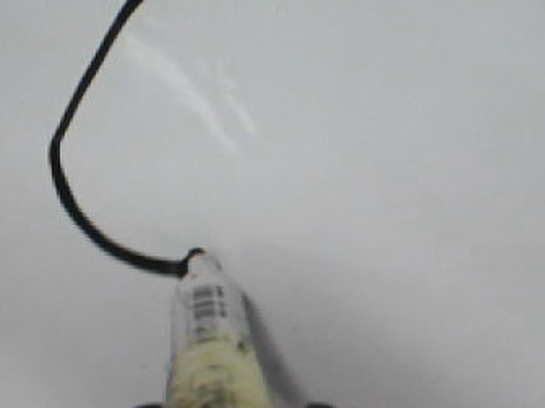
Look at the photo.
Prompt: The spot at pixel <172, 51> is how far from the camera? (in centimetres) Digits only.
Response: 18.7

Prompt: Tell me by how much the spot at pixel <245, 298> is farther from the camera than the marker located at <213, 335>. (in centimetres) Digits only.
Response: 5.1

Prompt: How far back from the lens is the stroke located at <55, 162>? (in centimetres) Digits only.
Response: 20.1

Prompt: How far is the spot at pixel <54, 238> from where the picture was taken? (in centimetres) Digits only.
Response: 20.1

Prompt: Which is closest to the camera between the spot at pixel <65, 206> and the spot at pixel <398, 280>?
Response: spot at pixel <398, 280>

